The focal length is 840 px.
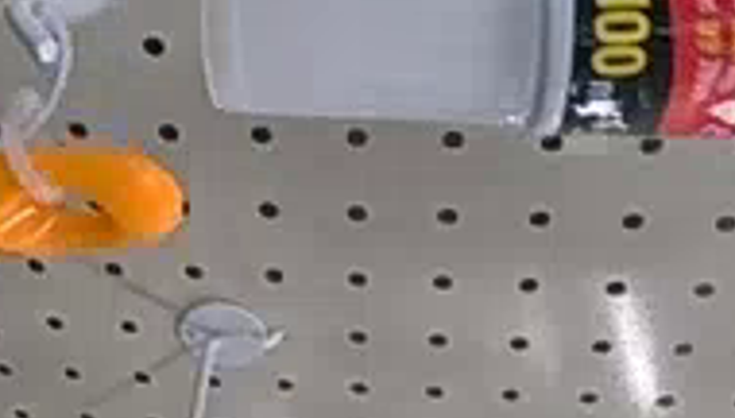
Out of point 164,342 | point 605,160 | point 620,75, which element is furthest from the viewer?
point 164,342

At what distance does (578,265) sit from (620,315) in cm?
2.9

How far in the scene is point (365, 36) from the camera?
0.418 feet

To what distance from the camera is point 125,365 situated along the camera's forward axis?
0.325m

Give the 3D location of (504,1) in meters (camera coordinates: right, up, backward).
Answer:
(0.020, 0.030, -0.124)

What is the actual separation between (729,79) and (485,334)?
0.190 m

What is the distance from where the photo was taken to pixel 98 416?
13.63 inches

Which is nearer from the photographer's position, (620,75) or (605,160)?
(620,75)

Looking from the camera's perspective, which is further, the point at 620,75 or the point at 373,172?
the point at 373,172

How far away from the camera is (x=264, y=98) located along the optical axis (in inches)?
5.29

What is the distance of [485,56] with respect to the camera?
12.7 cm

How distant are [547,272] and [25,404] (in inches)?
8.68

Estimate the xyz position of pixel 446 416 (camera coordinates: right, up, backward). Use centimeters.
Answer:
(3.1, -8.2, -33.4)

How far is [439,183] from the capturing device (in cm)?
26.3

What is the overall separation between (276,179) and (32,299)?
112mm

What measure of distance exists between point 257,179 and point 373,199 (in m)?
0.037

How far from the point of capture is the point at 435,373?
31.8 centimetres

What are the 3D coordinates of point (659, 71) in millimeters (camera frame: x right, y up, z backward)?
(42, 20, -123)

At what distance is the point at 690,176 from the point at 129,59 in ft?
0.559

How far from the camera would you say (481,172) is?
0.259 m

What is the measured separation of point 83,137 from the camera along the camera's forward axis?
0.260 m

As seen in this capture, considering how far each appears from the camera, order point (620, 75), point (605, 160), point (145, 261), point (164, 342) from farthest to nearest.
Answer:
point (164, 342) > point (145, 261) > point (605, 160) > point (620, 75)
